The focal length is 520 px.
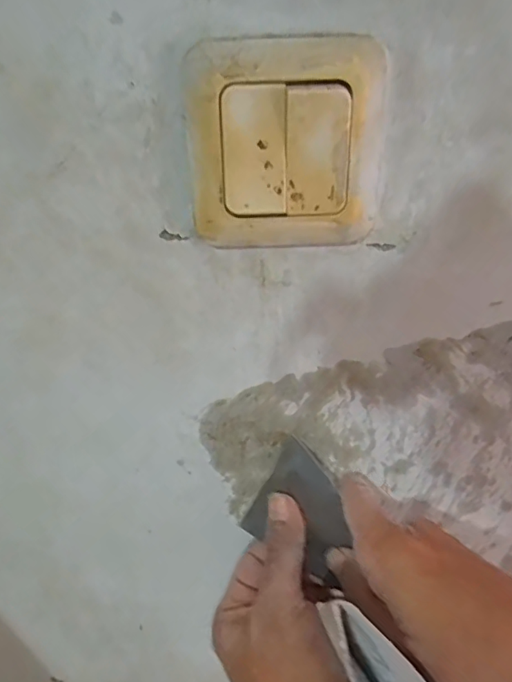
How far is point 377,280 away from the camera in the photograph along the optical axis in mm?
249

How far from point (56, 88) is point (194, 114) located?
0.056 metres

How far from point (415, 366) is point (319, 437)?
6.6cm

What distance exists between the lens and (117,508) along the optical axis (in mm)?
316

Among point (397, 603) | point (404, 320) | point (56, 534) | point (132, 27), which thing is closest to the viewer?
point (132, 27)

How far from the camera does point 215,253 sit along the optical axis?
24.0 cm

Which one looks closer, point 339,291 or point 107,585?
point 339,291

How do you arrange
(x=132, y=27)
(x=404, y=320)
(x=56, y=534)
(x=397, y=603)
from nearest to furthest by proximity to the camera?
(x=132, y=27) → (x=397, y=603) → (x=404, y=320) → (x=56, y=534)

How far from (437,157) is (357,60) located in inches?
2.16

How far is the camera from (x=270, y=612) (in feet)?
0.826

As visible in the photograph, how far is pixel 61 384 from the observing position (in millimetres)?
272

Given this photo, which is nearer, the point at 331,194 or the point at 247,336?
the point at 331,194

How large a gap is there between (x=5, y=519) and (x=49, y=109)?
237mm

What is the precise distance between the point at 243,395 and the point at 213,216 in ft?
0.325

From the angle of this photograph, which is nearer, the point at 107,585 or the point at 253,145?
the point at 253,145

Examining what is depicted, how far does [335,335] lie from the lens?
263 millimetres

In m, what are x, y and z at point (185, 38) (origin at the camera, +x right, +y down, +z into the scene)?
(-0.027, -0.116, 0.200)

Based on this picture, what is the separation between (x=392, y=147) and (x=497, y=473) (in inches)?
7.87

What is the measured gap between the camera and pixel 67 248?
237mm

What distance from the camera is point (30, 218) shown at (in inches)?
9.09

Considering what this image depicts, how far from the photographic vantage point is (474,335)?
10.43 inches

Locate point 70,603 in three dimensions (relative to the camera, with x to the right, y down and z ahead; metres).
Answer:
(-0.125, 0.176, 0.350)

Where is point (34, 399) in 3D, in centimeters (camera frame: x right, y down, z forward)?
(-11.7, 3.1, 27.5)
